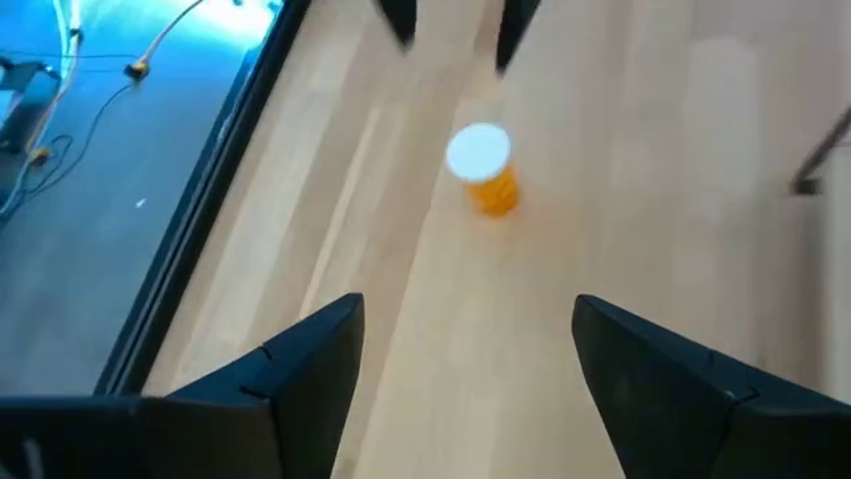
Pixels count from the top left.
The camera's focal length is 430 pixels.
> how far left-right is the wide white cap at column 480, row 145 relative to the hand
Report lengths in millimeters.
right 25
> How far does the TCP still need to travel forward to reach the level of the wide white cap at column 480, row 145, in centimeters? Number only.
21.3
